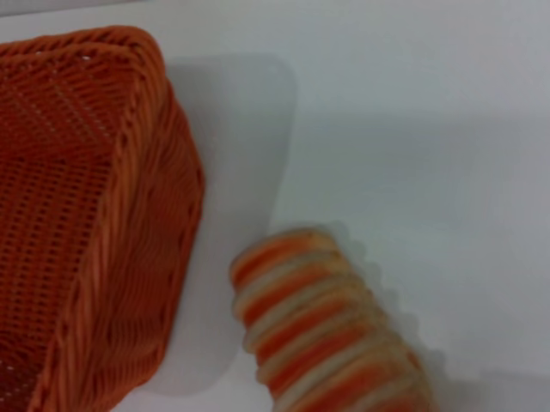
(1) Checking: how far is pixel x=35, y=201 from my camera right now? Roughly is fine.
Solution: It's roughly 0.37 m from the lens.
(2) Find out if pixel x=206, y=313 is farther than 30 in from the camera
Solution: no
